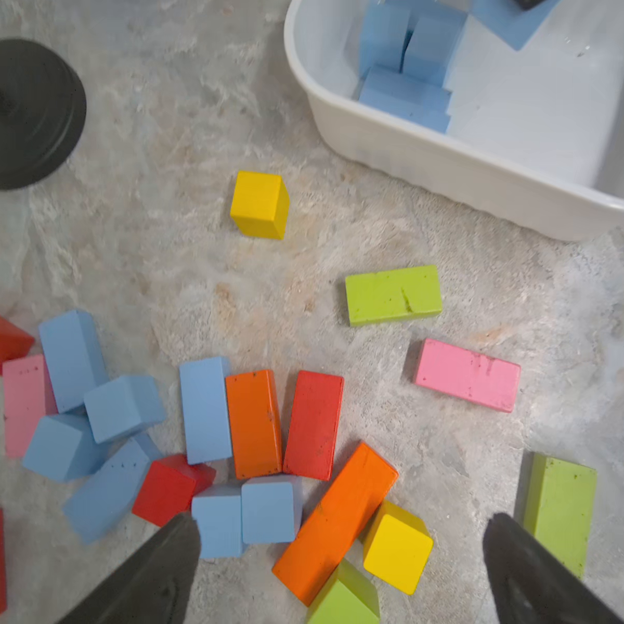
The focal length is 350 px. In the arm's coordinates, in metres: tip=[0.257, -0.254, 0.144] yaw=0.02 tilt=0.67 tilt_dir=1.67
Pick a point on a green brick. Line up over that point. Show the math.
Green brick: at (391, 294)
Where the gripper would land: (355, 458)
Offset right in the picture ≈ 0.024 m
Offset up in the picture ≈ 0.093 m
Picture right, in the arm's axes = (cos(yaw), sin(yaw)) = (cos(0.02), sin(0.02)) = (1.000, 0.020)
Picture up, in the arm's axes = (-sin(yaw), cos(yaw)) = (-0.020, 1.000)
Move = offset right * picture right + offset up * picture up = 0.024 * (1.000, 0.020) + 0.093 * (-0.020, 1.000) = (0.022, 0.093) m
New position = tip + move = (0.257, -0.254) + (0.022, 0.093) = (0.279, -0.161) m
Distance to move = sqrt(0.022^2 + 0.093^2) = 0.096 m
Lined up before moving (within 0.02 m)? 0.096 >= 0.02, so no
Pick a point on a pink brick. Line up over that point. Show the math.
Pink brick: at (467, 375)
Where the gripper would land: (355, 458)
Offset right in the picture ≈ 0.068 m
Offset up in the picture ≈ 0.045 m
Picture right, in the arm's axes = (cos(yaw), sin(yaw)) = (cos(0.02), sin(0.02)) = (1.000, 0.020)
Picture up, in the arm's axes = (-sin(yaw), cos(yaw)) = (-0.020, 1.000)
Move = offset right * picture right + offset up * picture up = 0.068 * (1.000, 0.020) + 0.045 * (-0.020, 1.000) = (0.067, 0.046) m
New position = tip + move = (0.257, -0.254) + (0.067, 0.046) = (0.324, -0.208) m
Distance to move = sqrt(0.067^2 + 0.046^2) = 0.081 m
Lined up before moving (within 0.02 m)? 0.081 >= 0.02, so no
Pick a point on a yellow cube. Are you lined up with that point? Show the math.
Yellow cube: at (259, 205)
Where the gripper would land: (355, 458)
Offset right in the picture ≈ -0.058 m
Offset up in the picture ≈ 0.143 m
Picture right, in the arm's axes = (cos(yaw), sin(yaw)) = (cos(0.02), sin(0.02)) = (1.000, 0.020)
Picture up, in the arm's axes = (-sin(yaw), cos(yaw)) = (-0.020, 1.000)
Move = offset right * picture right + offset up * picture up = -0.058 * (1.000, 0.020) + 0.143 * (-0.020, 1.000) = (-0.061, 0.142) m
New position = tip + move = (0.257, -0.254) + (-0.061, 0.142) = (0.196, -0.112) m
Distance to move = sqrt((-0.061)^2 + 0.142^2) = 0.155 m
Lined up (within 0.02 m)? 0.155 >= 0.02, so no
